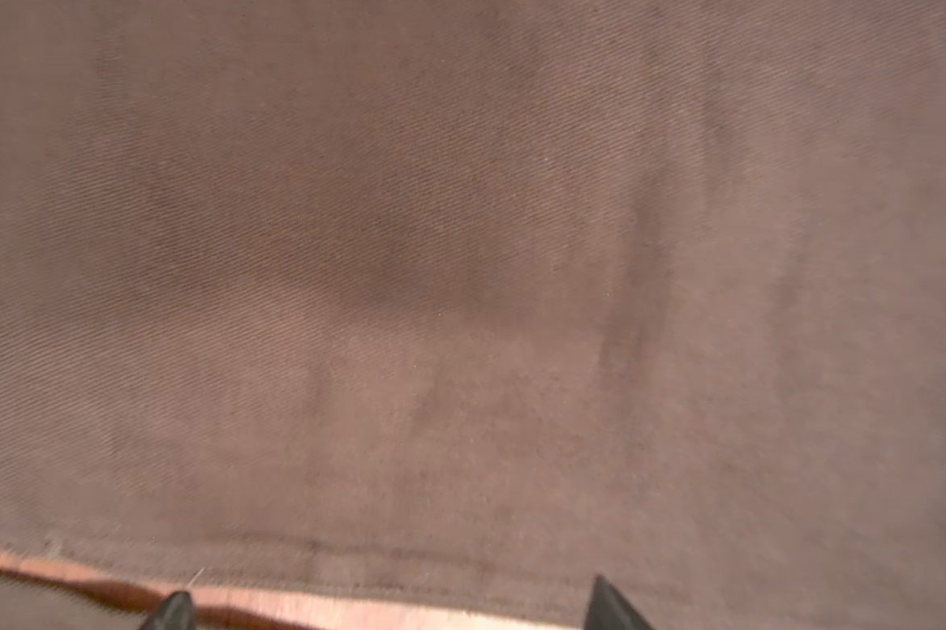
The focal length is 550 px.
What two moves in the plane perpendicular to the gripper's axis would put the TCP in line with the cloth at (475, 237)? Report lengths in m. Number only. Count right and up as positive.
+0.025, +0.023

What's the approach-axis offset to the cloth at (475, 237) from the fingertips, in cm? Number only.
10.4

